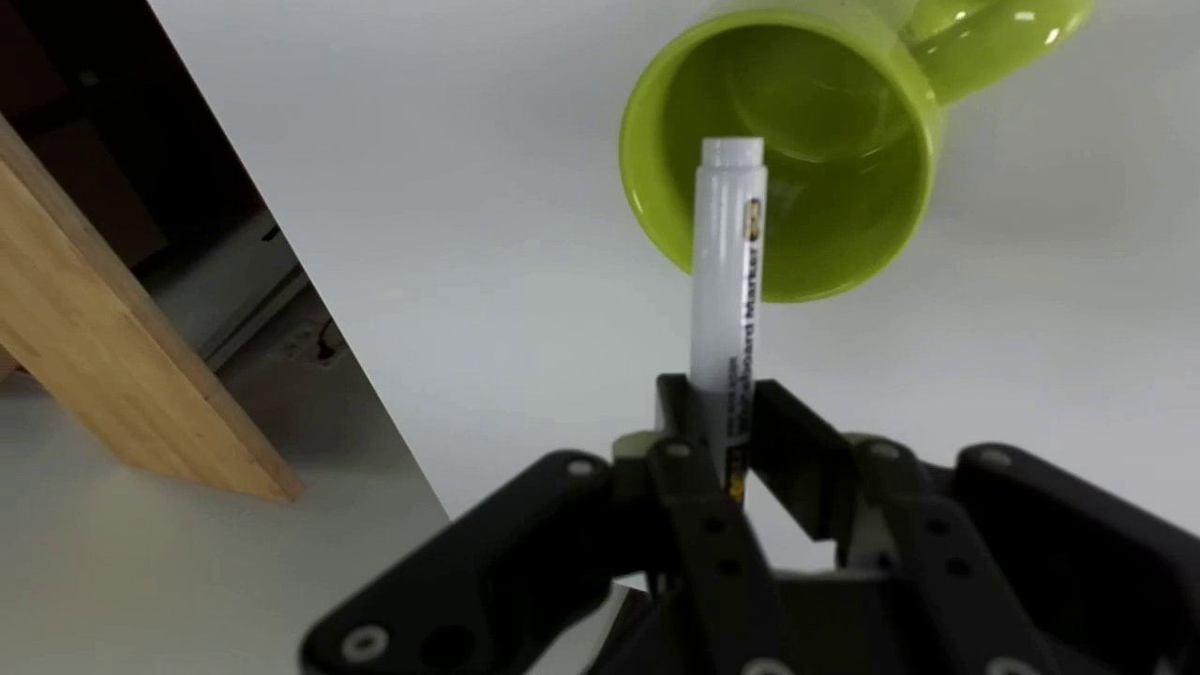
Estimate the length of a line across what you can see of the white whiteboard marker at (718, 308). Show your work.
True size ~ 1.5 cm
Edges: (691, 307), (758, 310)
Size in the image = sqrt((758 - 691)**2 + (310 - 307)**2) = 67 px
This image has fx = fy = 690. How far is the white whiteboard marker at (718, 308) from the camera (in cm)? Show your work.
Distance from the camera = focal length * true size / size in the image = 690 * 1.5 / 67 = 15.4 cm
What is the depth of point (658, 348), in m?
0.39
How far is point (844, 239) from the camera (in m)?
0.21
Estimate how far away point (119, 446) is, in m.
1.19
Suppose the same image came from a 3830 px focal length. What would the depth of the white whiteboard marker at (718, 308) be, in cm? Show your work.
Distance from the camera = focal length * true size / size in the image = 3830 * 1.5 / 67 = 85.7 cm
